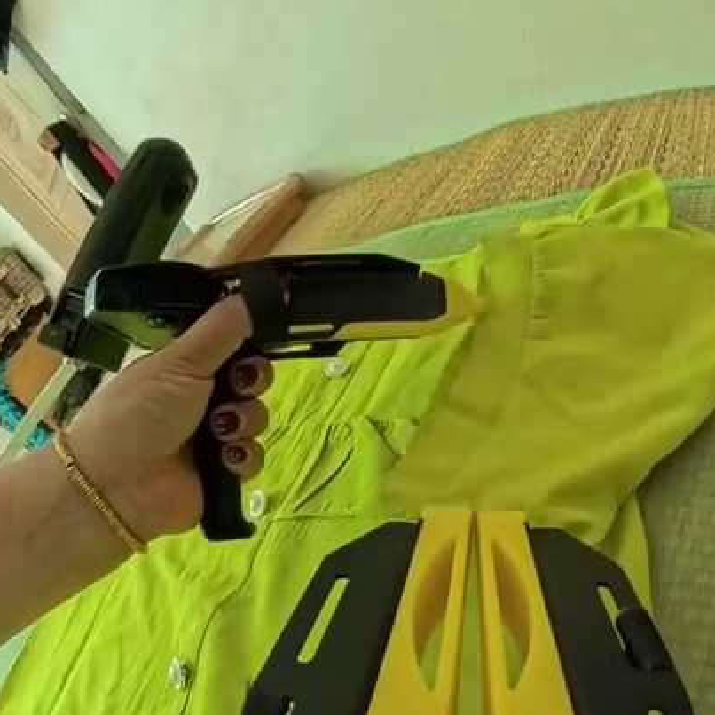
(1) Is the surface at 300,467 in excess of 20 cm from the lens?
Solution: yes
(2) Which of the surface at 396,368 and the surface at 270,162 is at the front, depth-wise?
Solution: the surface at 396,368
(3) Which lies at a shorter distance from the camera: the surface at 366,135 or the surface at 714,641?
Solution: the surface at 714,641
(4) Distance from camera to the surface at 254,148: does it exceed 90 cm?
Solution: yes
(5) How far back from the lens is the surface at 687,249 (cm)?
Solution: approximately 30.4 cm
